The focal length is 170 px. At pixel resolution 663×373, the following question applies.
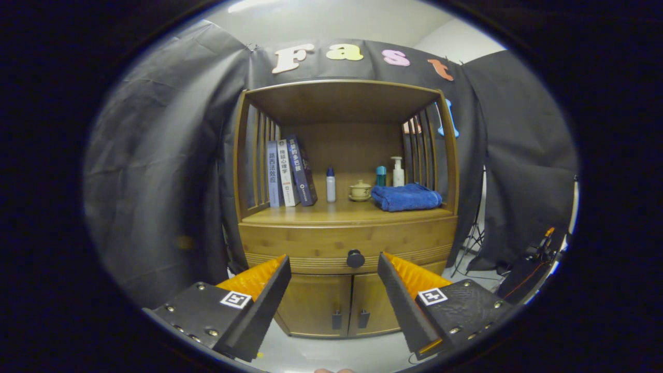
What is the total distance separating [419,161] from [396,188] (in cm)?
15.8

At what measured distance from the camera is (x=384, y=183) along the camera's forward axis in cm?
61.8

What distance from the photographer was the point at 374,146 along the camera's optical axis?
0.68m

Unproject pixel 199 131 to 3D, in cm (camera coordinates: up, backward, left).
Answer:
(31.4, -52.3, 60.3)

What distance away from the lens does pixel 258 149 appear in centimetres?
47.0

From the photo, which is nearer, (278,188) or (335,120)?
(278,188)

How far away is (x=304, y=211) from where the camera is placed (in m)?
0.48

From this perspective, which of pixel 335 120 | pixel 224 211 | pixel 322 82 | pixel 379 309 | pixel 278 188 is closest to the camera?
pixel 322 82

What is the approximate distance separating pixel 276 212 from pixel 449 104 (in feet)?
3.75

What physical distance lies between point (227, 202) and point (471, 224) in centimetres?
147.4

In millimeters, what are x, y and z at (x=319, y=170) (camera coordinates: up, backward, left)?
(108, -696, 62)

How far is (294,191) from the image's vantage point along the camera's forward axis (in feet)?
1.83

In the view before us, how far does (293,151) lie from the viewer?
0.53 meters

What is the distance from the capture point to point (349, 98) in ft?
1.37

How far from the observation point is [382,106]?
0.47 metres

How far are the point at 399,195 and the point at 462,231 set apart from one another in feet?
2.85

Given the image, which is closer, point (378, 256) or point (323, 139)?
point (378, 256)

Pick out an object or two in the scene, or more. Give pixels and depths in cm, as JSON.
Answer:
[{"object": "folded blue towel", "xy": [406, 197], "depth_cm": 41.4}, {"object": "saucer", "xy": [359, 199], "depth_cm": 59.9}, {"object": "wooden cabinet", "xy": [346, 227], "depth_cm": 35.2}, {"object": "blue cap", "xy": [330, 172], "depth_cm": 62.0}, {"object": "white pump bottle", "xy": [398, 172], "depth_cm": 60.9}]
